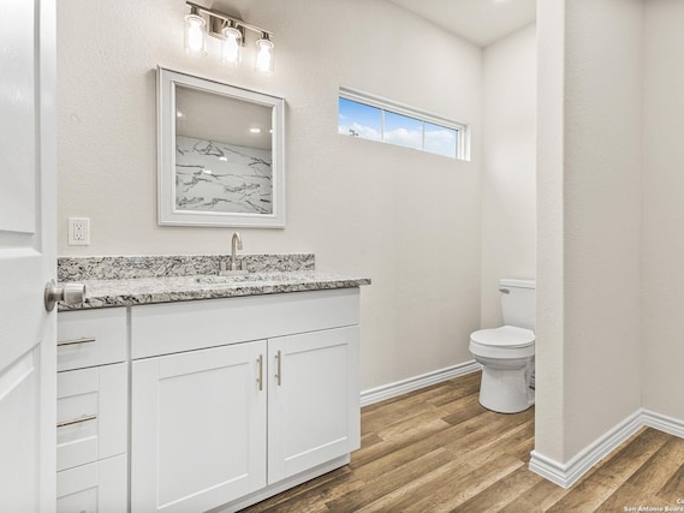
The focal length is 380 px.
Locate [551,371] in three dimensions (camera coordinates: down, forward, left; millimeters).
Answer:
(507, 1652, -919)

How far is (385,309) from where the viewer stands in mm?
2490

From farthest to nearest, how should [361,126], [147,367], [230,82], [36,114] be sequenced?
[361,126], [230,82], [147,367], [36,114]

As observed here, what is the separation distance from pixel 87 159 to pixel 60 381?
3.13ft

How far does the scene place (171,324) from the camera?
1.27 metres

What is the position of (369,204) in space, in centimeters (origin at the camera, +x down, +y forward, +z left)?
(-33, 240, -18)

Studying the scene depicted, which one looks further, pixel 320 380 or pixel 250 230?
pixel 250 230

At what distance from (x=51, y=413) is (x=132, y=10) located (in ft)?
5.63

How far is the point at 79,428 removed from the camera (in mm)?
1124

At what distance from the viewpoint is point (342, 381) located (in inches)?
65.0

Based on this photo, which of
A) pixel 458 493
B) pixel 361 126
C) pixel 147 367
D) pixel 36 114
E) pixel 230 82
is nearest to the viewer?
pixel 36 114

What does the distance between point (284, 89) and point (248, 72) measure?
0.21m

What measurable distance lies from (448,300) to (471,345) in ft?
1.82

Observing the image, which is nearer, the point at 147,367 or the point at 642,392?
the point at 147,367

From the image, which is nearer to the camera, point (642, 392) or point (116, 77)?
point (116, 77)

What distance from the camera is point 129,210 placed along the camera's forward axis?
1.68 m

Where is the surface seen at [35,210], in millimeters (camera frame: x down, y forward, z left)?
(-80, 663, 539)

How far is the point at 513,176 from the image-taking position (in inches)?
111

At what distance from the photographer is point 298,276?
1.84 metres

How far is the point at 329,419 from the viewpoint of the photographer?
63.8 inches

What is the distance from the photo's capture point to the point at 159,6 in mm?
1720

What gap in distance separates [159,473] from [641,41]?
3.11 meters

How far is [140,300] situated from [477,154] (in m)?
2.68
